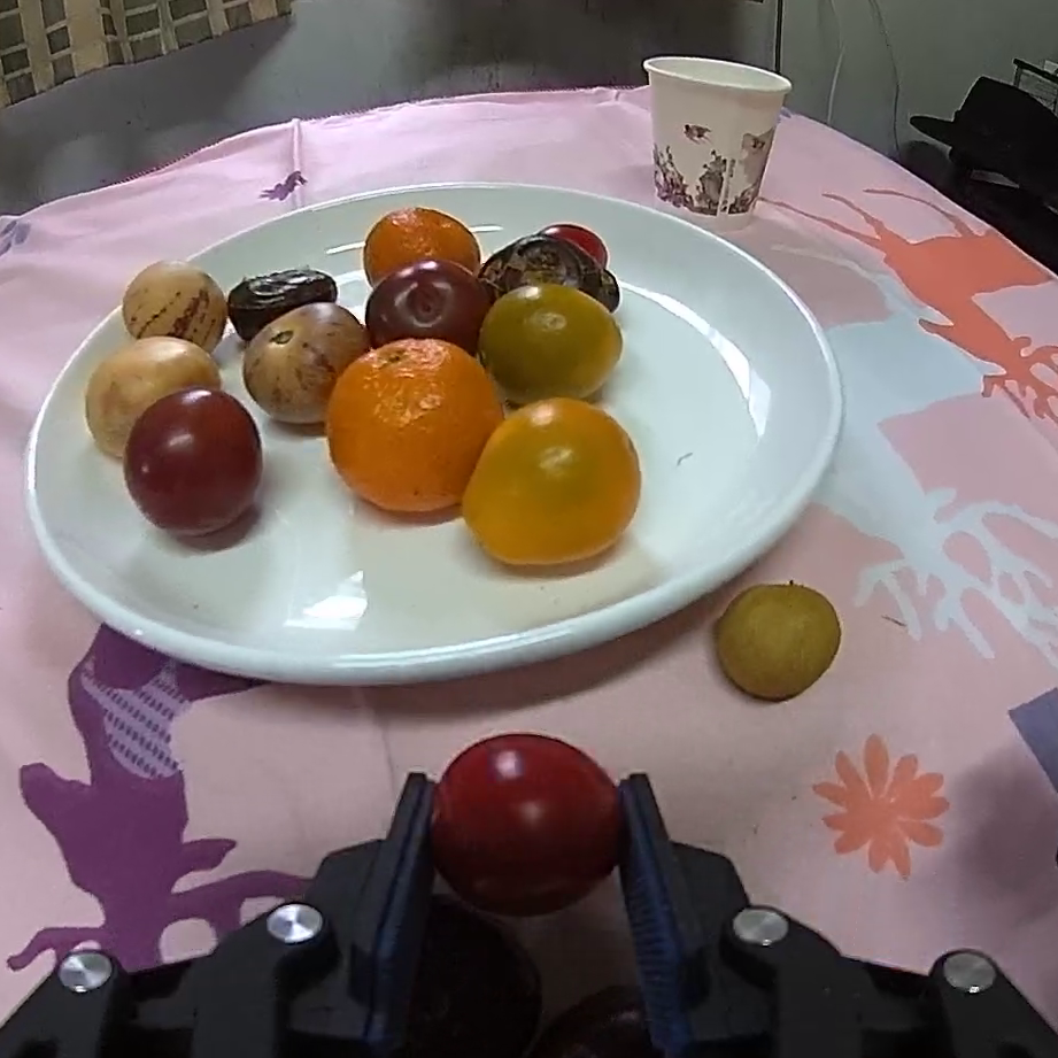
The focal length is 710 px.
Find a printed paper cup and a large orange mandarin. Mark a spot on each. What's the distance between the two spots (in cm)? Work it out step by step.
Printed paper cup: at (711, 108), depth ≈ 25.4 cm
Large orange mandarin: at (411, 414), depth ≈ 16.2 cm
Difference across the image ≈ 21.3 cm
Depth difference = 25.4 - 16.2 = 9.2 cm
Straight-line distance = sqrt(difference across the image^2 + depth difference^2) = sqrt(21.3^2 + 9.2^2) = 23.2 cm
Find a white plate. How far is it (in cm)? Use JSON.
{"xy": [725, 388], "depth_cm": 21.8}
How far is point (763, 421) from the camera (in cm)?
20.1
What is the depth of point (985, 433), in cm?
21.5
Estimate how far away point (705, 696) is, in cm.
16.1
